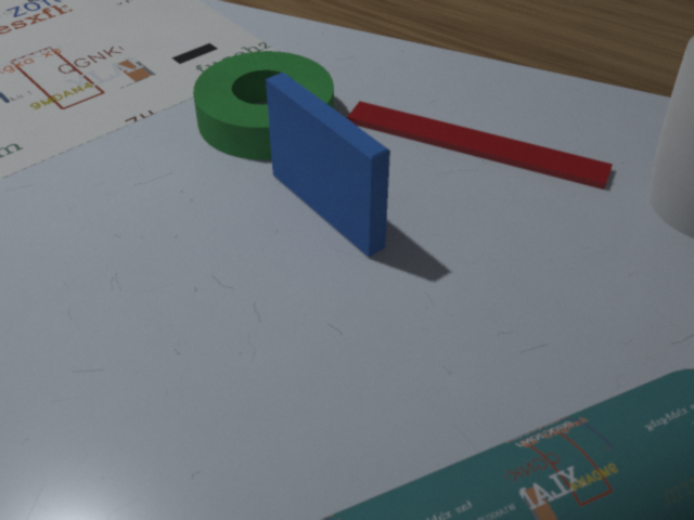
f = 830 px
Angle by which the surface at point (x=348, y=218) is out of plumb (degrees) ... 0 degrees
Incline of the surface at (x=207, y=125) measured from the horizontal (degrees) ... 89 degrees
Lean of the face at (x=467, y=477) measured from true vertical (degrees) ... 60 degrees
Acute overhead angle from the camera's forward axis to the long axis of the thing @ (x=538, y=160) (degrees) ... 66 degrees
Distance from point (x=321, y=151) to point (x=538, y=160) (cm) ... 11.4 cm
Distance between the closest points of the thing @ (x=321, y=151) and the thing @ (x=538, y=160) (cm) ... 4.7 cm
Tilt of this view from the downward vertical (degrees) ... 46 degrees
